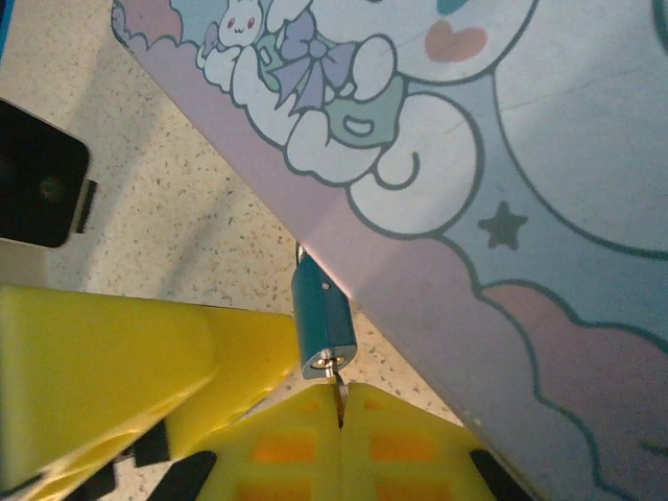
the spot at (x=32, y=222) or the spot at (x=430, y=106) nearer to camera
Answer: spot at (x=430, y=106)
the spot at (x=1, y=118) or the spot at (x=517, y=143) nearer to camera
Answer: spot at (x=517, y=143)
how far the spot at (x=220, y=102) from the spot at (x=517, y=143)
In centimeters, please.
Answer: 6.0
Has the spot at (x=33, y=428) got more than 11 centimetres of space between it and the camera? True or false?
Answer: false
